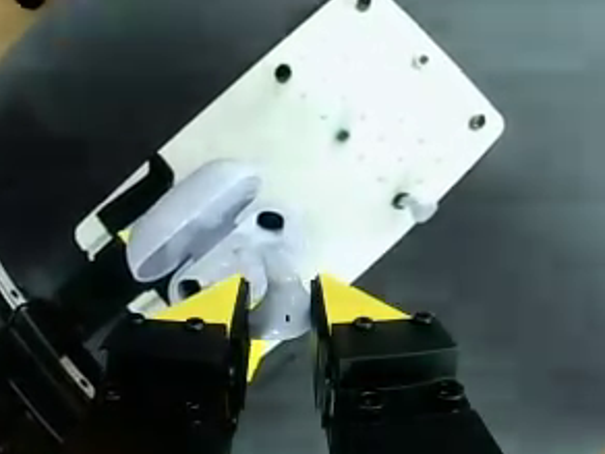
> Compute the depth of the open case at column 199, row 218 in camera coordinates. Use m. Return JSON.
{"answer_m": 0.123}
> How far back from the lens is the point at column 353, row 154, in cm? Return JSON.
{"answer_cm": 29.9}
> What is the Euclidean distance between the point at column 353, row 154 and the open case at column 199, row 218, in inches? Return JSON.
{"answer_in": 7.6}
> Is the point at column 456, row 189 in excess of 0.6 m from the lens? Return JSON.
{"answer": false}
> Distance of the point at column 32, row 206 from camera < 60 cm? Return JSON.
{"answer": true}
